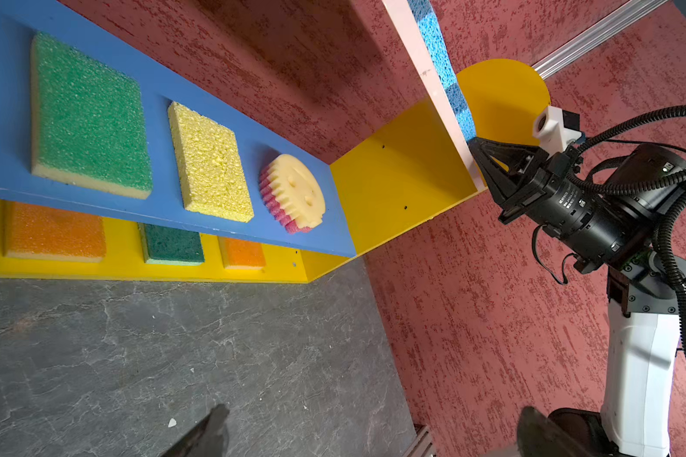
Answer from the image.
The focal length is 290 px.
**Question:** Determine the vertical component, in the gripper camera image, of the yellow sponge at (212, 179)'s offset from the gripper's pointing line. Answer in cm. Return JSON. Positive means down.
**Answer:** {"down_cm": -1.5}

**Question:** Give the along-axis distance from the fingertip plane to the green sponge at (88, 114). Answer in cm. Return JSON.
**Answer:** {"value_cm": 20.2}

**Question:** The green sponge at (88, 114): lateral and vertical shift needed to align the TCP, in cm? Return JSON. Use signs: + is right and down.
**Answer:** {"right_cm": -22.7, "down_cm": -7.9}

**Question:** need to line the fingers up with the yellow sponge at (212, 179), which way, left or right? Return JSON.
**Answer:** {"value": "left"}

